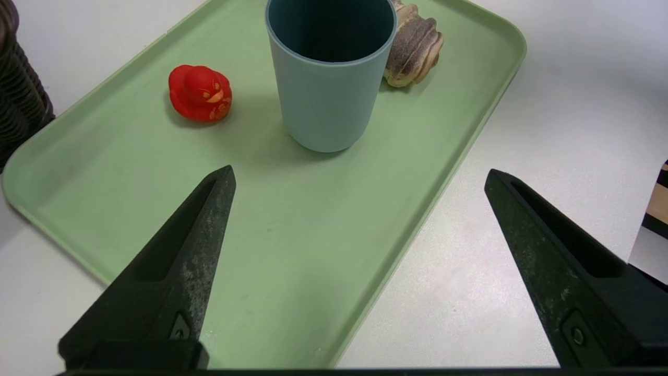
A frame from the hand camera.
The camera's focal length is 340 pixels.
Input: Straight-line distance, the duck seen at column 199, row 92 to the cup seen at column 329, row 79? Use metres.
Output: Roughly 0.115 m.
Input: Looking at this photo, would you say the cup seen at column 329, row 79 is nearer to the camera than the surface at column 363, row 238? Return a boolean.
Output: True
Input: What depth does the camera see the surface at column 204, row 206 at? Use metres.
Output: Roughly 0.095 m.
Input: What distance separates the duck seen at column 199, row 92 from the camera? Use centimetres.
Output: Roughly 24.0 cm.
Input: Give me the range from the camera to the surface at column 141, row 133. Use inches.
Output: Roughly 10.4 in.
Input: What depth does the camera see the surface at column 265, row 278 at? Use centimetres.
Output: Roughly 22.6 cm.
